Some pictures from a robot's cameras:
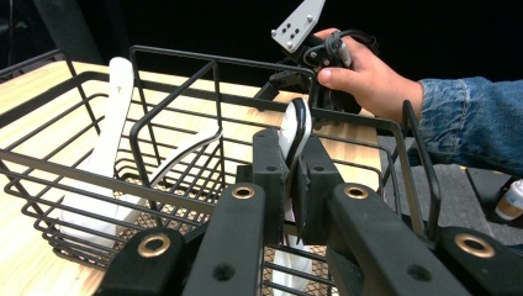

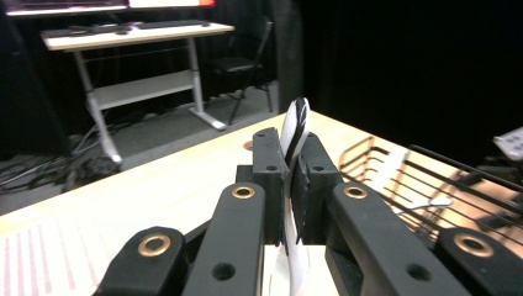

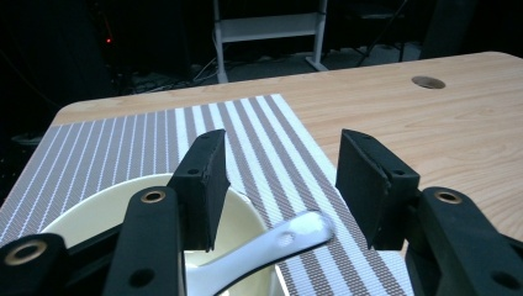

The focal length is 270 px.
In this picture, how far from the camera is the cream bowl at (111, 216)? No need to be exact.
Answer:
16 cm
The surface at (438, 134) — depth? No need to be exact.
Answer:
32 cm
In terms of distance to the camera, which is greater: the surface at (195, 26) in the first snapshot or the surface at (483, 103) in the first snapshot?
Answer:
the surface at (195, 26) in the first snapshot
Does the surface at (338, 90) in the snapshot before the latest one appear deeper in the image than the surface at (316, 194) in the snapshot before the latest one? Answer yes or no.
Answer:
yes
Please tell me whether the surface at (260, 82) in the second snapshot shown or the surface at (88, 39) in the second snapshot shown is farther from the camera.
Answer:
the surface at (260, 82) in the second snapshot shown
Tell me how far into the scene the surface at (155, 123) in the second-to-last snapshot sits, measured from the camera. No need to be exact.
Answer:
217 cm
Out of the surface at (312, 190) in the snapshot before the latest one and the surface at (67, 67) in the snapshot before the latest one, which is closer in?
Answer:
the surface at (312, 190) in the snapshot before the latest one
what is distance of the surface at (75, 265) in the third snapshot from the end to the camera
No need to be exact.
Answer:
21 cm
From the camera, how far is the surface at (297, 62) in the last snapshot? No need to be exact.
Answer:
216 cm
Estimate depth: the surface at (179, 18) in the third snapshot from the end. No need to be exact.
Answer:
101 cm
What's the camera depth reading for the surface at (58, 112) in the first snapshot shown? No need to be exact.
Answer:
38 cm
